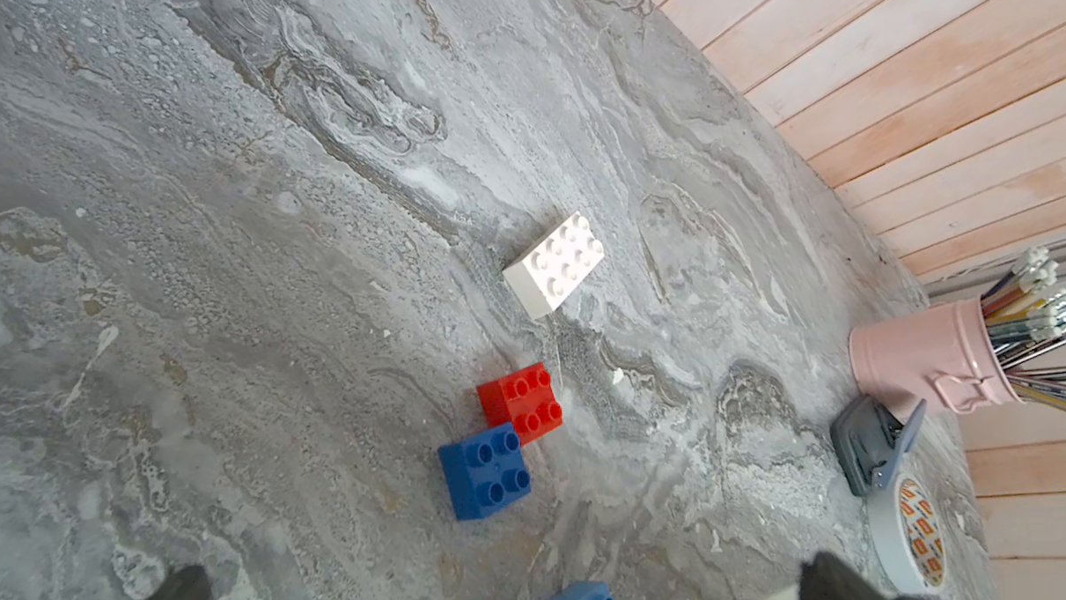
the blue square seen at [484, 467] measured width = 0.035 m
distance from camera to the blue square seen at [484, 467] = 0.260 m
